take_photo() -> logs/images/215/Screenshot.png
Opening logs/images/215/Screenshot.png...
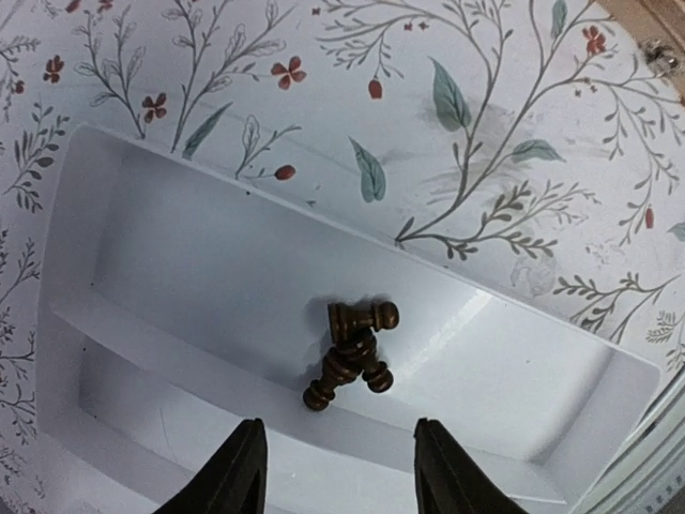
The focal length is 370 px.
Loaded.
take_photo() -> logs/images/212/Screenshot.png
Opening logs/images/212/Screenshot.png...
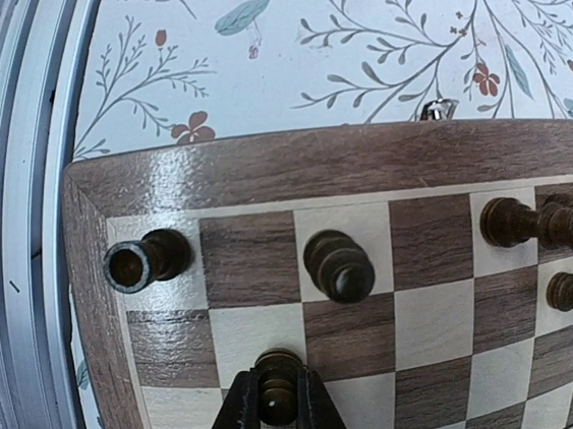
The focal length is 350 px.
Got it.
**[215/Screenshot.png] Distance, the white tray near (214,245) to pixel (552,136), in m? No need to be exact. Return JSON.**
{"result_m": 0.15}

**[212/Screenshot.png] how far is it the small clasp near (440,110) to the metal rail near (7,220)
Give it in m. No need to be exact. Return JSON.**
{"result_m": 0.20}

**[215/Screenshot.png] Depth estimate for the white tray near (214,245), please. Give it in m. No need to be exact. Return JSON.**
{"result_m": 0.15}

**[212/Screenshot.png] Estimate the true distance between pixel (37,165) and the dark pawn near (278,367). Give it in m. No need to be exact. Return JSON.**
{"result_m": 0.14}

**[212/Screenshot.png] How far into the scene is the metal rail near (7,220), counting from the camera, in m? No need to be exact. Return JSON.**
{"result_m": 0.13}

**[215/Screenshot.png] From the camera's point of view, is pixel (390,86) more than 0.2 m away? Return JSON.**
{"result": false}

